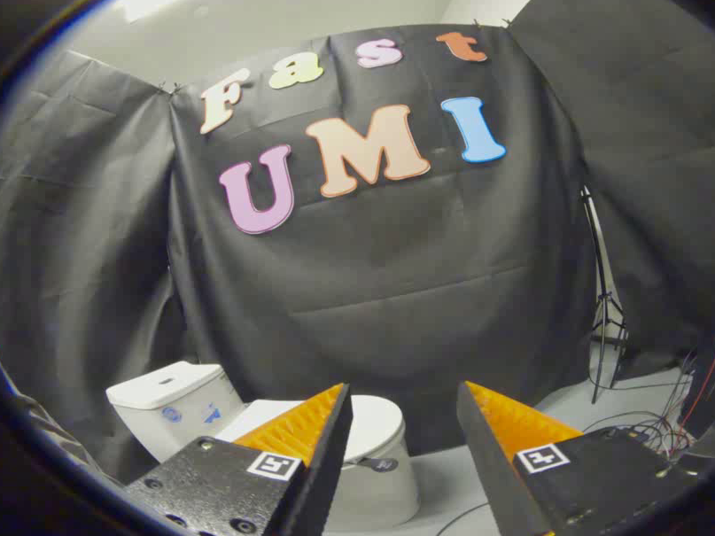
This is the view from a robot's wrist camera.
does the light stand at x=603, y=306 sit further than 2000 millimetres away from the lens
Answer:
nope
does the toilet lid at x=375, y=425 sit closer to the lens than pixel x=534, y=175 does
Answer:
yep
If I'm looking through this camera, how far away is pixel x=551, y=91?
Answer:
Approximately 669 millimetres.
How far are pixel x=277, y=388 and the toilet lid at x=375, y=425 from each other?
Answer:
Straight line: 491 millimetres.
What's the z-distance of pixel x=567, y=344 from the camera?
Answer:
Somewhere near 732 millimetres.
Which has the larger depth value, pixel x=549, y=213 or pixel x=277, y=388?
Answer:
Pixel x=277, y=388, I'd say.
For the log: distance between pixel x=534, y=175 and the light stand at x=603, y=306?
Answer:
Roughly 581 millimetres in a straight line.
Q: distance between pixel x=574, y=369 and pixel x=499, y=136?
Answer:
roughly 985 millimetres
